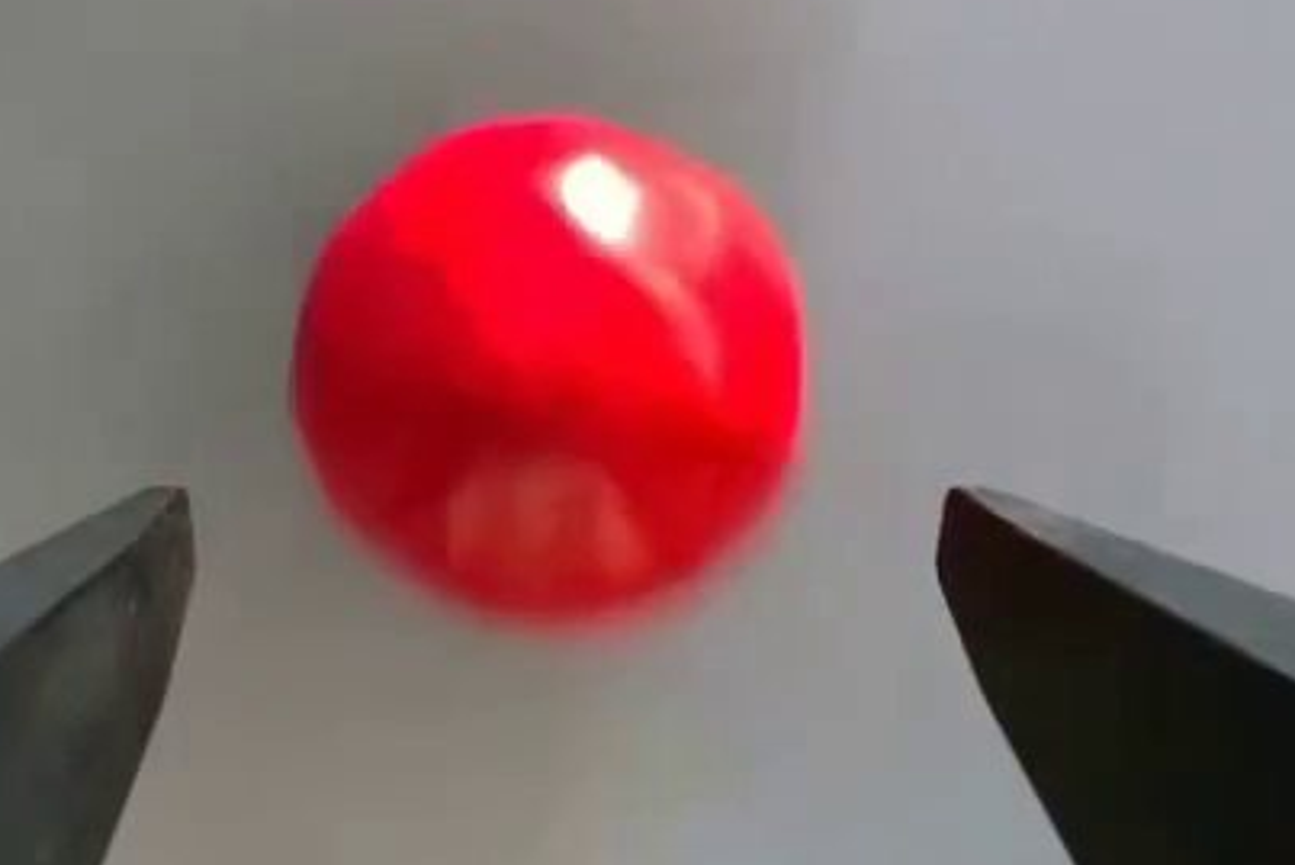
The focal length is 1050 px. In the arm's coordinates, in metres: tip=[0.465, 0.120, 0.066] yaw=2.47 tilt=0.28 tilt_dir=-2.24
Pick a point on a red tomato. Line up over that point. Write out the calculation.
Red tomato: pixel (551, 355)
Going straight down, the gripper lands at: (573, 484)
Error right in the picture: about -0.004 m
Error up in the picture: about 0.019 m
Picture right, in the arm's axes = (cos(yaw), sin(yaw)) = (cos(2.47), sin(2.47)) = (-0.783, 0.622)
Picture up, in the arm's axes = (-sin(yaw), cos(yaw)) = (-0.622, -0.783)
Move = error right * picture right + error up * picture up = -0.004 * (-0.783, 0.622) + 0.019 * (-0.622, -0.783) = (-0.009, -0.017) m
Target = tip + move = (0.465, 0.120) + (-0.009, -0.017) = (0.456, 0.103) m
Distance to move = sqrt((-0.009)^2 + (-0.017)^2) = 0.019 m
Already lined up (within 0.02 m)? 0.019 < 0.02, so yes
